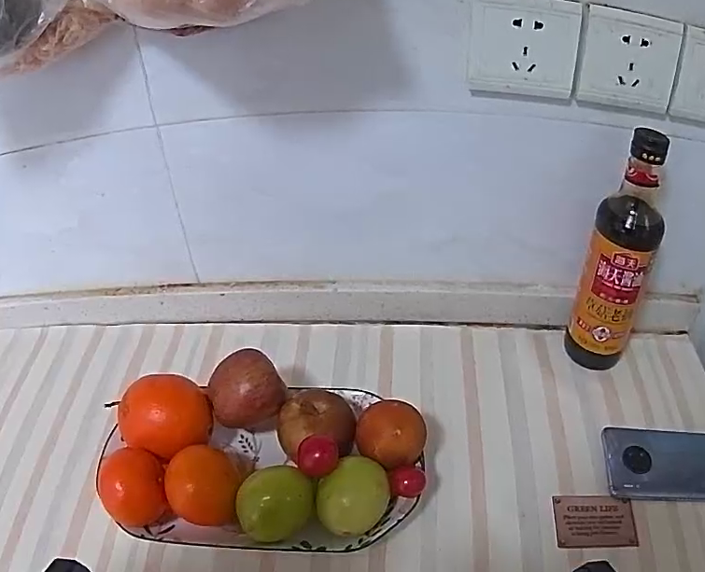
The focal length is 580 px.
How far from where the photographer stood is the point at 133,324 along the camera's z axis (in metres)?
0.62

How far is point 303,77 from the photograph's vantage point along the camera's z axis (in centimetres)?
45.3

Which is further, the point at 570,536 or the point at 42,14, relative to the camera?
the point at 570,536

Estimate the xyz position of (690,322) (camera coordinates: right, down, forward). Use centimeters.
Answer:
(38.7, 2.4, 58.2)

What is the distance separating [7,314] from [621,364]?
708mm

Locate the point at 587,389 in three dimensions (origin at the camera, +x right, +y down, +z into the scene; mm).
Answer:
(233, 94, 530)

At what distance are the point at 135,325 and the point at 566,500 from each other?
485mm

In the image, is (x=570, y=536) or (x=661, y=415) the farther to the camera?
(x=661, y=415)

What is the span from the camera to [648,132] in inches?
16.42

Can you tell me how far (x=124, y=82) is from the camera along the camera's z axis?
453 mm

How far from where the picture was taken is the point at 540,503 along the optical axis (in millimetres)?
437

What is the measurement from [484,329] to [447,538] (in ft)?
0.80

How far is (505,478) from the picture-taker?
45.7cm

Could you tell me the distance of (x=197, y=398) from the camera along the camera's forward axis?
447 mm

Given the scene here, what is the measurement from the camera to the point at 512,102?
0.46 m

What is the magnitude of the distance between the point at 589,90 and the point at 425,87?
13.7 cm

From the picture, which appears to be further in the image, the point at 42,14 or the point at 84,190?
the point at 84,190
